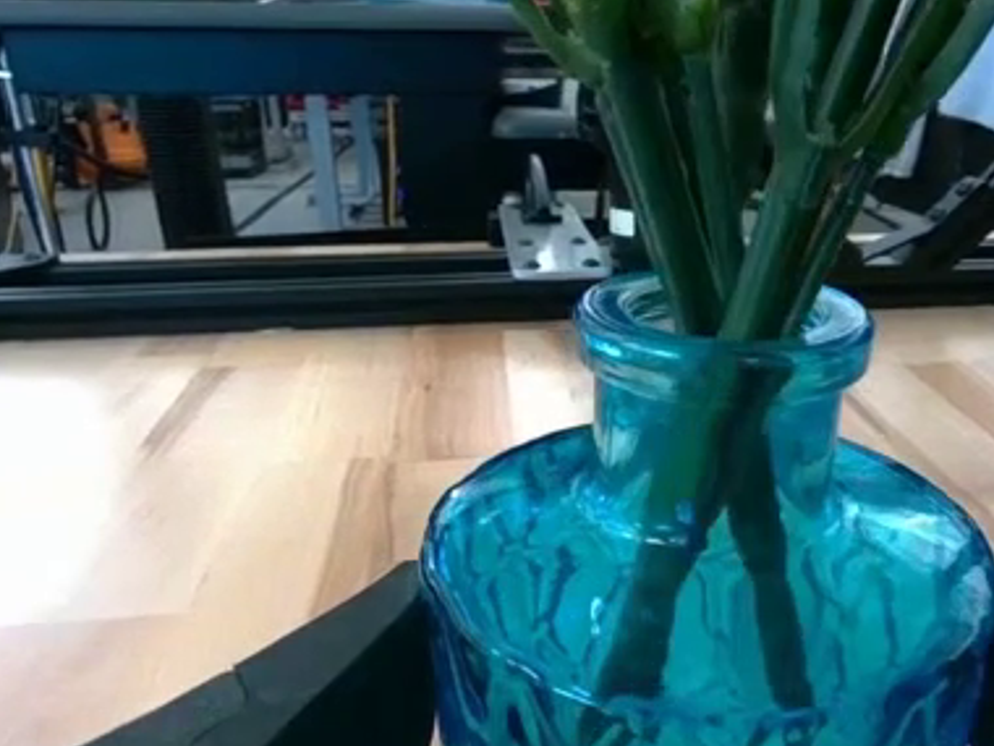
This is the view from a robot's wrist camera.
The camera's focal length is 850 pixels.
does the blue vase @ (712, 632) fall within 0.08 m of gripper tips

Yes

